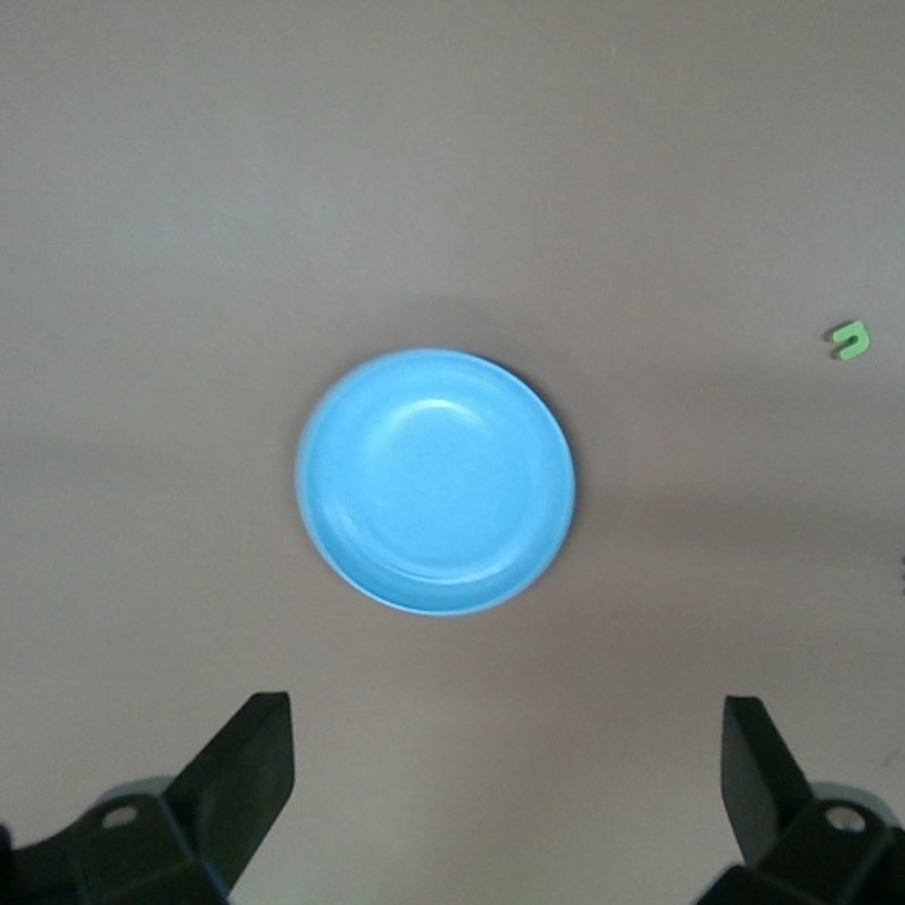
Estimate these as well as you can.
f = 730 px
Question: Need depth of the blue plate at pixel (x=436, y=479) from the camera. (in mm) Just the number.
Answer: 554

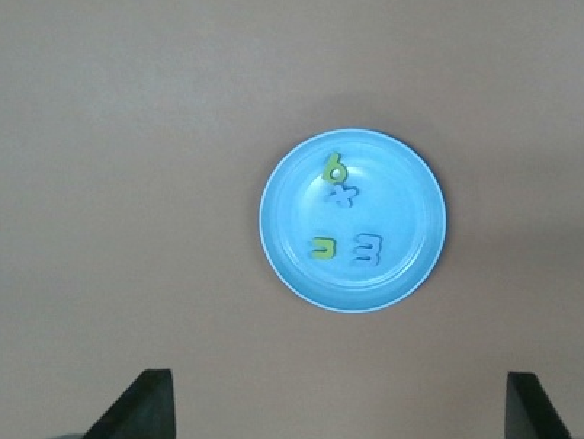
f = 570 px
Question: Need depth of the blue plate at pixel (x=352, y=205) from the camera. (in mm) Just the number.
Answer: 620

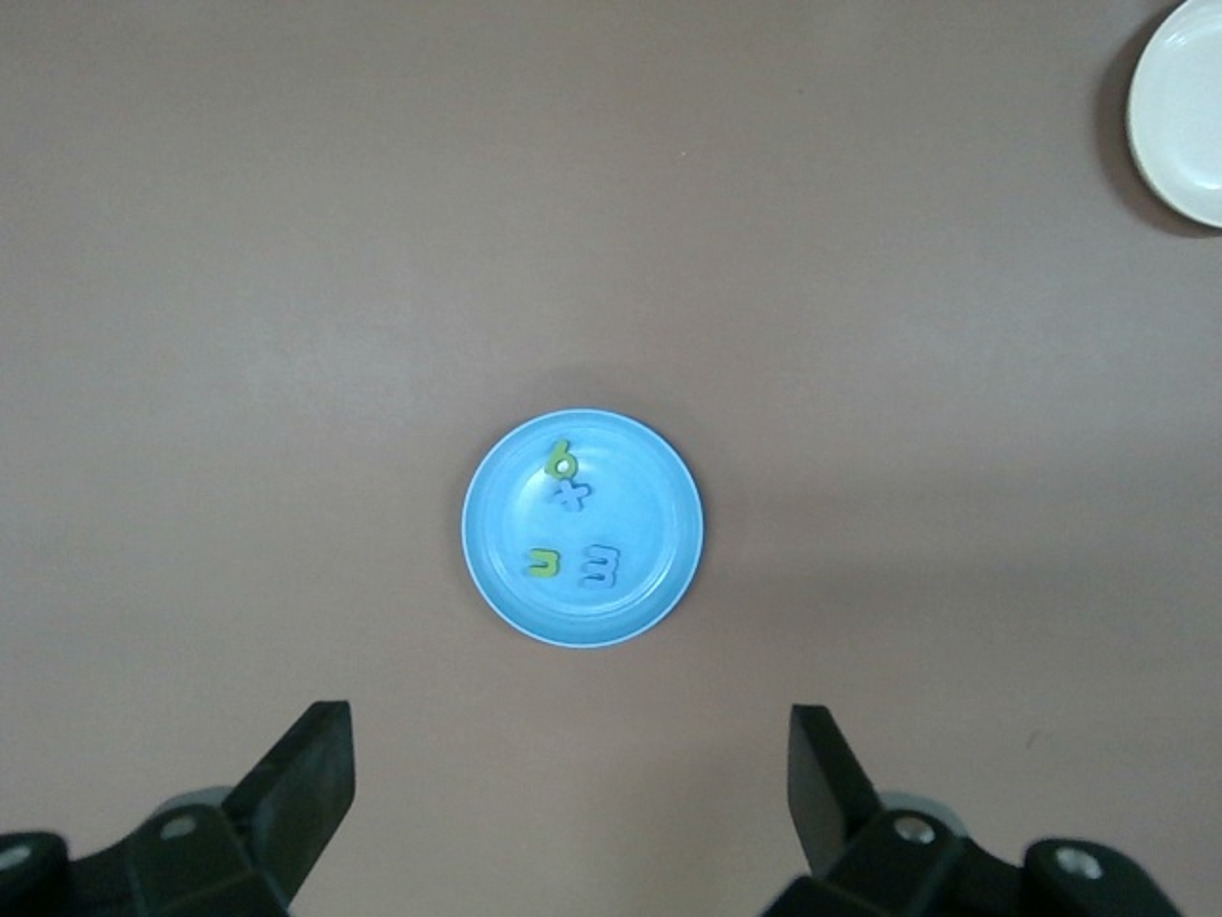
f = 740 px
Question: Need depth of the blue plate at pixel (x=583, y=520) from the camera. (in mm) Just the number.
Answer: 633

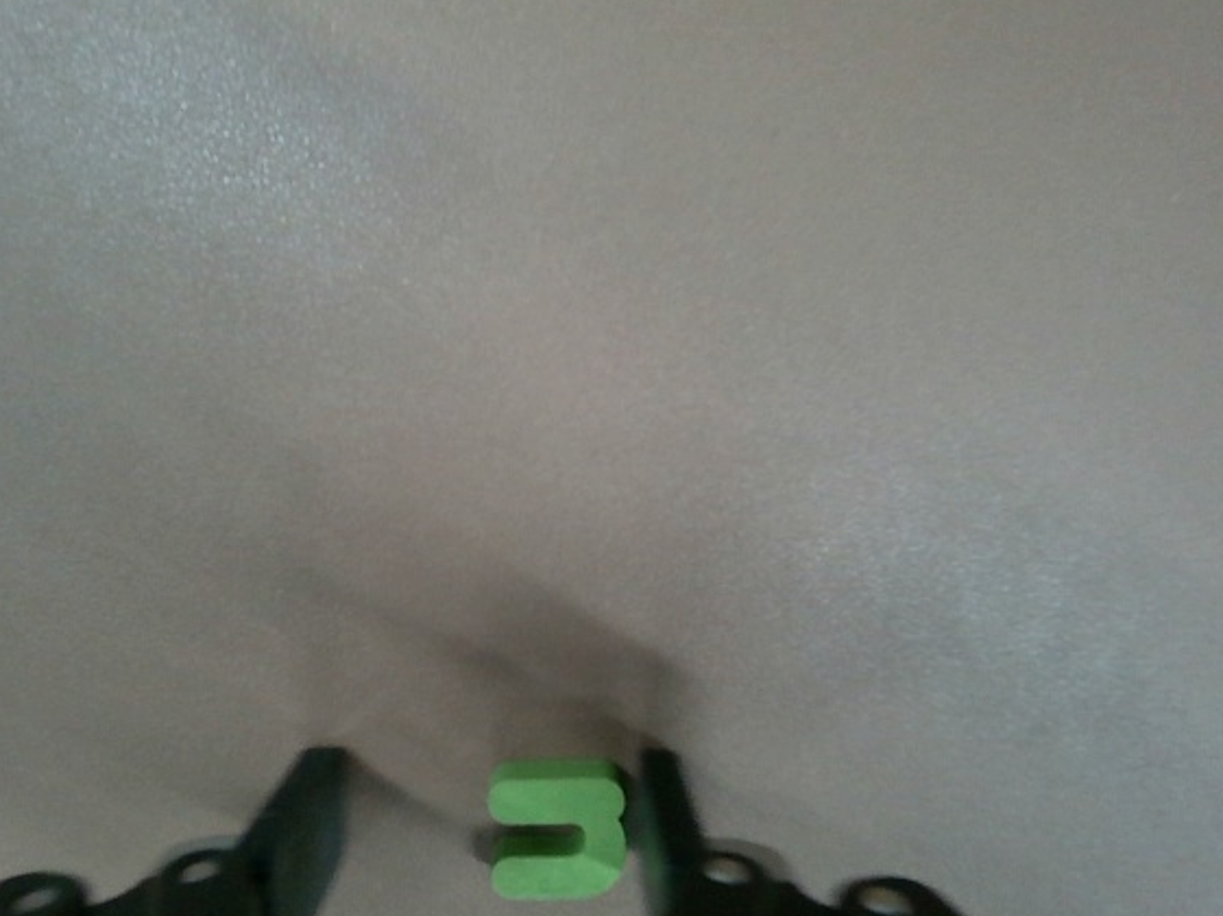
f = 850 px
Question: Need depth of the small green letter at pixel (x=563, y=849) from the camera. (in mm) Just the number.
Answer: 151

